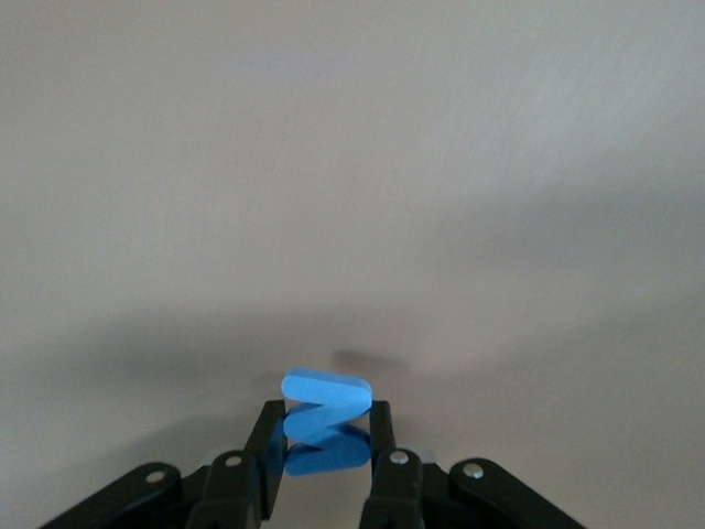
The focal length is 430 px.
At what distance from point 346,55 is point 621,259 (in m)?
0.14

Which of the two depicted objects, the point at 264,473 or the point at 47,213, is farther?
the point at 47,213

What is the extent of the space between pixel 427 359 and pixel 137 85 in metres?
0.17

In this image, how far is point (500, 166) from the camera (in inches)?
6.94

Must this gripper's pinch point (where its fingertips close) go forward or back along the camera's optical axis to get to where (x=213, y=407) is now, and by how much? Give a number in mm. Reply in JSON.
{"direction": "forward", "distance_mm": 25}

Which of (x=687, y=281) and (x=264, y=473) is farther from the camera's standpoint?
(x=687, y=281)

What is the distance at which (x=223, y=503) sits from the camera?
0.302 feet

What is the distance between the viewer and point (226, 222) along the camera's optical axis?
18.4cm

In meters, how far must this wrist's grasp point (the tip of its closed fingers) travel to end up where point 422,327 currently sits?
0.06

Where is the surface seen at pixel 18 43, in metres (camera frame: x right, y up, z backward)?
(-0.147, 0.097, -0.185)

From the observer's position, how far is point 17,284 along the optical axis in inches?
7.52

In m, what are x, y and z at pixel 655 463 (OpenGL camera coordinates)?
(0.127, -0.083, -0.179)

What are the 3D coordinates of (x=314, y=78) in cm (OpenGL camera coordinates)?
(-1.7, 7.9, -17.9)

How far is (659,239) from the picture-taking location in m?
0.17

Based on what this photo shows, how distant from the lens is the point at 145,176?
0.607 ft

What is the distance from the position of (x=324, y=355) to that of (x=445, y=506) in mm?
90

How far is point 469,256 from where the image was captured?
17.9 cm

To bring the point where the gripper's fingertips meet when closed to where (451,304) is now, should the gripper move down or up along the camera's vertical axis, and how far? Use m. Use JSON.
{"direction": "up", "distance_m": 0.043}

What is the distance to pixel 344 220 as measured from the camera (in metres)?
0.18

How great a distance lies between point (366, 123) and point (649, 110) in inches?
4.54

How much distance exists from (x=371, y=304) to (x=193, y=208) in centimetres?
8.8

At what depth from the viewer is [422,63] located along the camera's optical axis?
0.578 feet

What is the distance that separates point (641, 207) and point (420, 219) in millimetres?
91

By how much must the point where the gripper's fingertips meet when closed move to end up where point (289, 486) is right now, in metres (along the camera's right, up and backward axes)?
(-0.018, -0.038, -0.025)

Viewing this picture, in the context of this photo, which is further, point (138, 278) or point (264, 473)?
point (138, 278)
